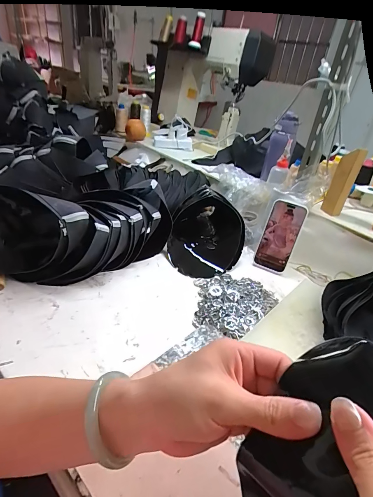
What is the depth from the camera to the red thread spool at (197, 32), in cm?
120.5
